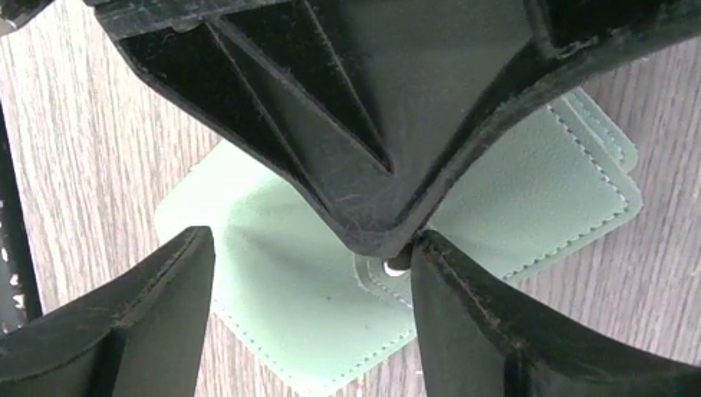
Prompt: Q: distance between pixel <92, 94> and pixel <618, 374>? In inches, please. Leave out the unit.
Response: 6.3

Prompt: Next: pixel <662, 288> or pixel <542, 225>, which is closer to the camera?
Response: pixel <542, 225>

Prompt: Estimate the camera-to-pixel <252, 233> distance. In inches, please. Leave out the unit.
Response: 6.5

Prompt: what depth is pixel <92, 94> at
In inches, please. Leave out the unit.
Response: 7.0

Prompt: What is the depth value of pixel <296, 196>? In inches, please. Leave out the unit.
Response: 6.3

